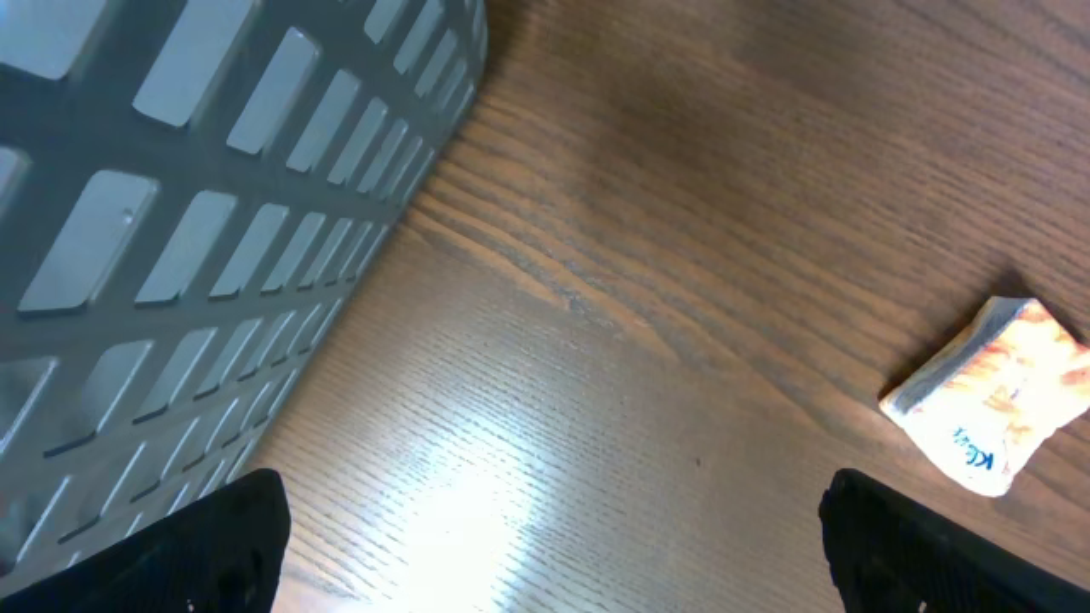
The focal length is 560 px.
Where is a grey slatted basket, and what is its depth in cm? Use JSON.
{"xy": [229, 126], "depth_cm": 11.5}
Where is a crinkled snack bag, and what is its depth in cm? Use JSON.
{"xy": [978, 407], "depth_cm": 23.1}
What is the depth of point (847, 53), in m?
0.26
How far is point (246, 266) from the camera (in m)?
0.16
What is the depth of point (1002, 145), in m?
0.26
